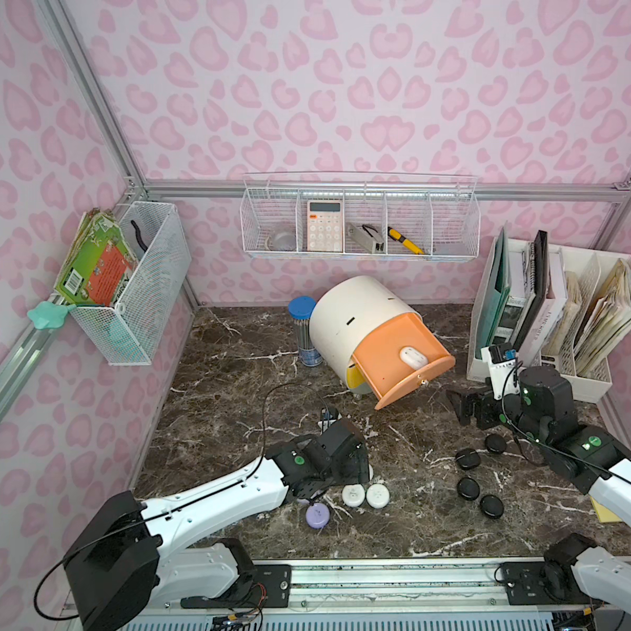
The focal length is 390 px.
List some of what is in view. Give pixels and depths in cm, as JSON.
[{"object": "white round drawer cabinet", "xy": [345, 311], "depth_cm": 93.1}, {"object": "yellow middle drawer", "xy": [354, 377], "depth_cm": 87.4}, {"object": "yellow black utility knife", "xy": [396, 235], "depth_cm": 100.3}, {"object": "pink white calculator", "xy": [325, 231], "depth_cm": 97.3}, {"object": "black item in basket", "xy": [136, 229], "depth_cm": 89.8}, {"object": "stack of magazines", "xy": [619, 302], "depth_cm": 86.2}]
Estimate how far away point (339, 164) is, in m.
0.94
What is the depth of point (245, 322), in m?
1.20
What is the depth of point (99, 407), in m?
0.85
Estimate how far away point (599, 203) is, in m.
1.02
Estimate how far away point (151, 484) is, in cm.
88.6
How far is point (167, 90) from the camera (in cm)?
81.4
